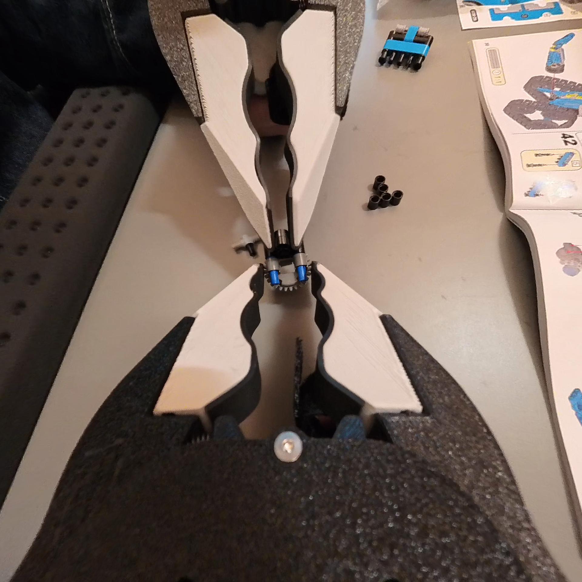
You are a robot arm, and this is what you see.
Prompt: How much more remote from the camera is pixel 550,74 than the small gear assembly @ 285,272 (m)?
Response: 0.050 m

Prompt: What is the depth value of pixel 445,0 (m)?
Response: 0.249 m

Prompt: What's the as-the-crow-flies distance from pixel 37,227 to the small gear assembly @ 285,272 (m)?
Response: 0.202 m

